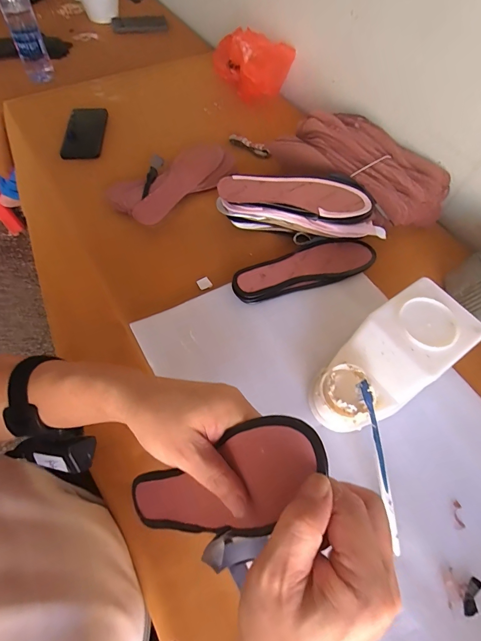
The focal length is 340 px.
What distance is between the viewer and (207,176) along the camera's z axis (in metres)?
0.650

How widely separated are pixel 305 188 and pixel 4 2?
751mm

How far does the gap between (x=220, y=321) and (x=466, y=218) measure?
0.467m

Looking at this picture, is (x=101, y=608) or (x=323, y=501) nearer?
(x=323, y=501)

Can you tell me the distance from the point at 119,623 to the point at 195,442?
0.242m

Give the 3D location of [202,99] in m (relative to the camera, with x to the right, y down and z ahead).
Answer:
(-0.085, -0.501, 0.782)

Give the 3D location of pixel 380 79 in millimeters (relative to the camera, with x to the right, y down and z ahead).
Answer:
(306, -525, 752)

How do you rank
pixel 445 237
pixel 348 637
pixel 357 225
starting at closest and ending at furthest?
pixel 348 637 → pixel 357 225 → pixel 445 237

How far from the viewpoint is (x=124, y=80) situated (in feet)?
2.600

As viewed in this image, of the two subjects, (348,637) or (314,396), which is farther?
(314,396)

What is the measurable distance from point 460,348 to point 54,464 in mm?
445

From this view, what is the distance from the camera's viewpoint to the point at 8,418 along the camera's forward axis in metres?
0.320

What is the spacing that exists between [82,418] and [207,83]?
2.555 feet

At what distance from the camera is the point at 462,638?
0.343 m

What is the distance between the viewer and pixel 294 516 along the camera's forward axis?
19.7cm

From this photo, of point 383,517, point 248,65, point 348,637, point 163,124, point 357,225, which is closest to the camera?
point 348,637

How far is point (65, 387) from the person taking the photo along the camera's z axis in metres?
0.297

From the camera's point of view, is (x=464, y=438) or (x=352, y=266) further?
(x=352, y=266)

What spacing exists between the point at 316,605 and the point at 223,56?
3.087 ft

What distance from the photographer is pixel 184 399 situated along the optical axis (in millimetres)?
273

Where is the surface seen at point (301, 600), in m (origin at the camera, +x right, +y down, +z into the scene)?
(0.032, 0.149, 0.183)

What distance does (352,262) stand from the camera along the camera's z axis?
0.570 metres

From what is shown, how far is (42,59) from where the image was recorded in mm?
815
